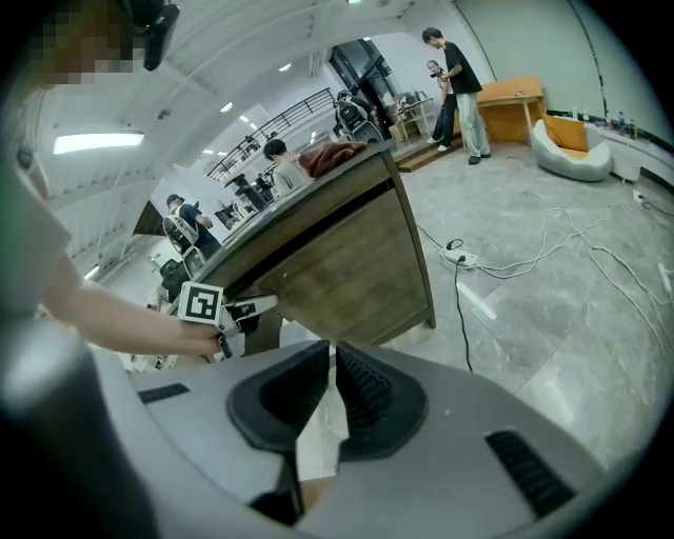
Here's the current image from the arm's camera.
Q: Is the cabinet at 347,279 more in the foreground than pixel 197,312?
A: No
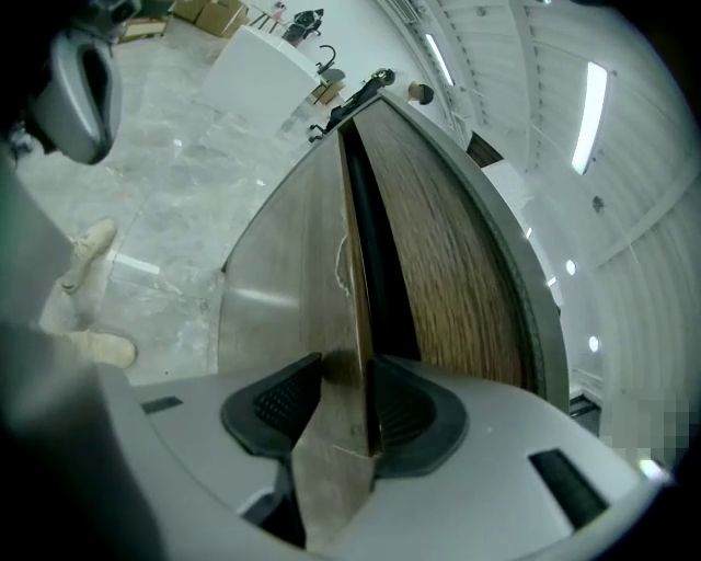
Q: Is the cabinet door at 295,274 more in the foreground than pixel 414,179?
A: No
